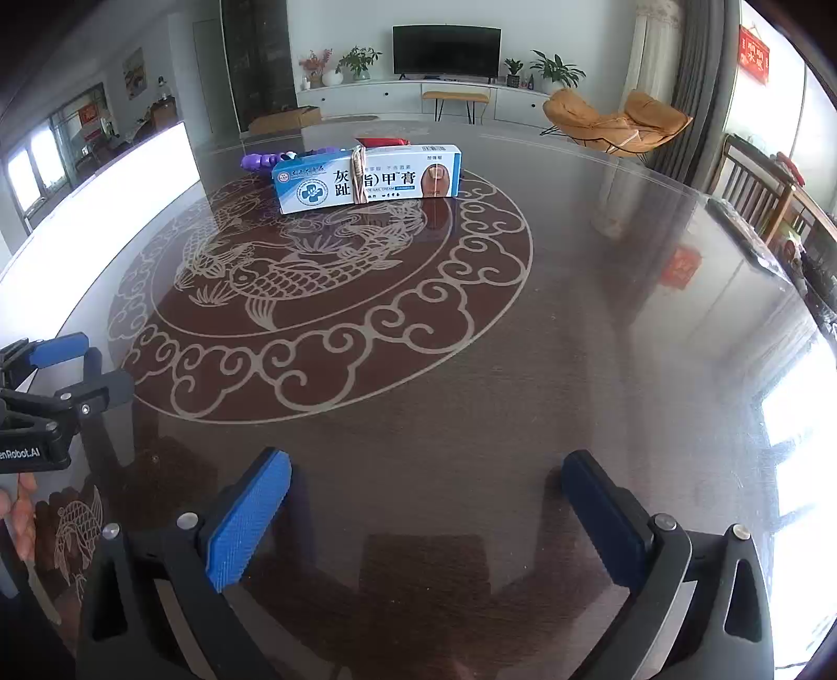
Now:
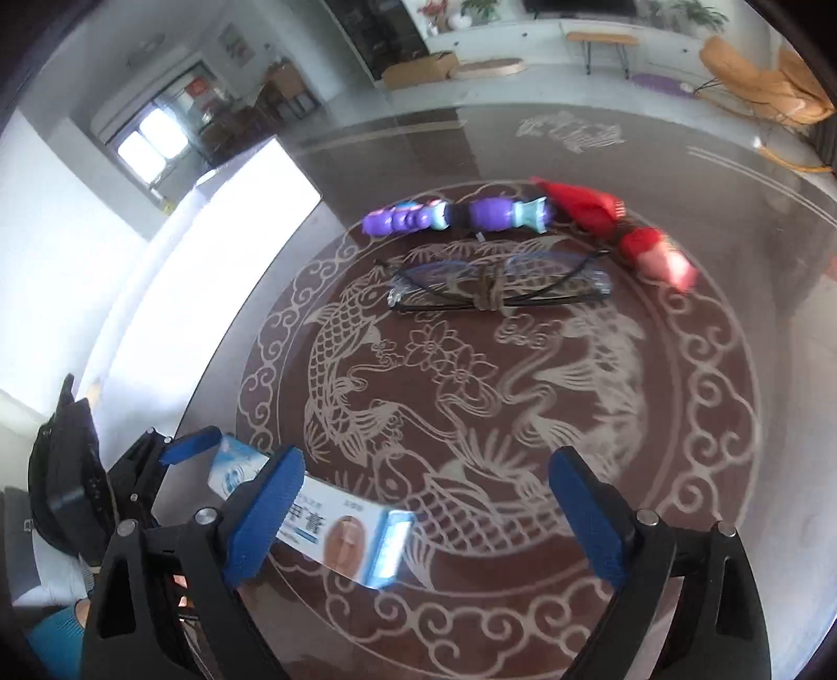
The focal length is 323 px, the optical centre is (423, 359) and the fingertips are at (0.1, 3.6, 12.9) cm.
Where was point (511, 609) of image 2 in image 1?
[349, 323]
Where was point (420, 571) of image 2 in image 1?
[264, 320]
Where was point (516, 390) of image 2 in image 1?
[334, 219]
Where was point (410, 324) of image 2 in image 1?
[264, 210]
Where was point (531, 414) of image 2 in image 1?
[345, 225]
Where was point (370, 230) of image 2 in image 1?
[245, 165]
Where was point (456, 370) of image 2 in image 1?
[294, 219]
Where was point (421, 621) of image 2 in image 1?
[265, 361]
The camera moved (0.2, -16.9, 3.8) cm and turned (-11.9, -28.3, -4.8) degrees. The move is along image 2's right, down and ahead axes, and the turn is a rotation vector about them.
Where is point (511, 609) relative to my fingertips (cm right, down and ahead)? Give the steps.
In image 1: (349, 323)
Lens distortion: too large to triangulate
Estimated depth: about 11.3 cm
Right of the camera: about 4.1 cm
Down from the camera: about 11.7 cm
Offset = (right, down, depth) - fingertips = (4.1, 11.7, 11.3) - (0.1, 3.6, 12.9) = (4.0, 8.1, -1.6) cm
Is that point where the fingertips would close? no
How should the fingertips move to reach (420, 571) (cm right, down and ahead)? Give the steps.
In image 1: (264, 320)
Lens distortion: too large to triangulate
Estimated depth: about 13.7 cm
Right of the camera: about -0.2 cm
Down from the camera: about 10.7 cm
Offset = (right, down, depth) - fingertips = (-0.2, 10.7, 13.7) - (0.1, 3.6, 12.9) = (-0.3, 7.1, 0.8) cm
Is that point where the fingertips would close? no
